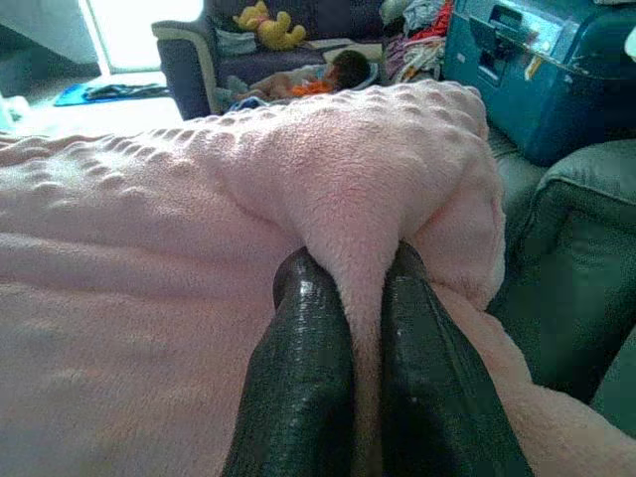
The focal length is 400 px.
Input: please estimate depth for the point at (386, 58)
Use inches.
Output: 54.7 inches
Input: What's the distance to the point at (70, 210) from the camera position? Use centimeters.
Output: 12.1 centimeters
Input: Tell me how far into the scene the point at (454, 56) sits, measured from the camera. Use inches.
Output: 40.1 inches
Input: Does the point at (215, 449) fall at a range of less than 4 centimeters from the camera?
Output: no
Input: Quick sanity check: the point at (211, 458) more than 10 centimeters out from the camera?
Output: no
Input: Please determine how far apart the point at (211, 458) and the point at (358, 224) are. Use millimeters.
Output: 54 millimeters
